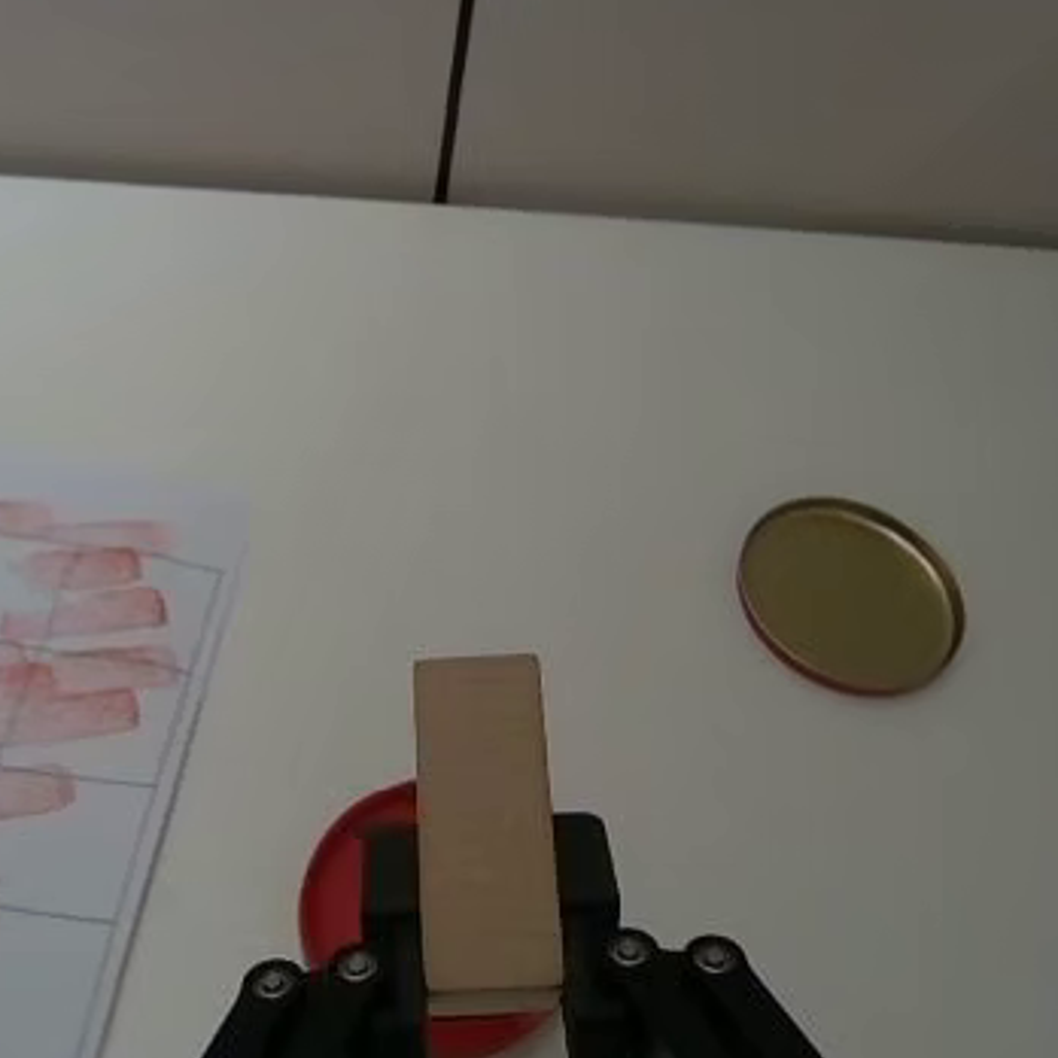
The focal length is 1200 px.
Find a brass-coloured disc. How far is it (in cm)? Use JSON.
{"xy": [855, 600], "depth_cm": 34.4}
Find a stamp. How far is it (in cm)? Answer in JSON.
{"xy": [478, 819], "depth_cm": 16.3}
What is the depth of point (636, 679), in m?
0.322
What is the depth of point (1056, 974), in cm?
29.3
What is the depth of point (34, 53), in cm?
37.4
